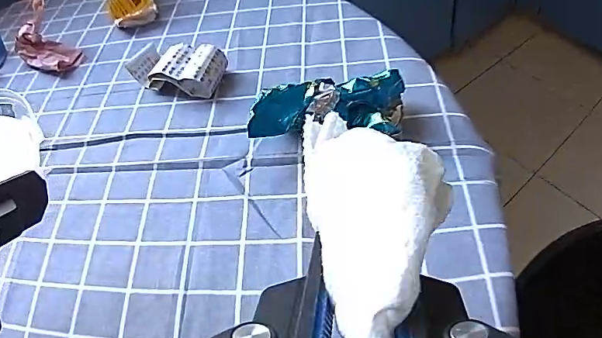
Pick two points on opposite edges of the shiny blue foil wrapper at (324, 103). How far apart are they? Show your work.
Physical span ≈ 7.9 cm
Edges: (254, 104), (400, 102)
Span in the image = √((400 − 254)² + (104 − 102)²) = 146 px
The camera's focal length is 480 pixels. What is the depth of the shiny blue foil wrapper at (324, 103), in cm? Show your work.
Distance = focal length × physical span ÷ span in the image = 480 × 7.9 ÷ 146 = 26.0 cm
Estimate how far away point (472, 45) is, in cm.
136.6
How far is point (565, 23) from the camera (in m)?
1.357
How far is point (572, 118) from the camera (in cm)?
114.6
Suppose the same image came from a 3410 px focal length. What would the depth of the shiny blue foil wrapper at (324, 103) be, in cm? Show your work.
Distance = focal length × physical span ÷ span in the image = 3410 × 7.9 ÷ 146 = 184.5 cm
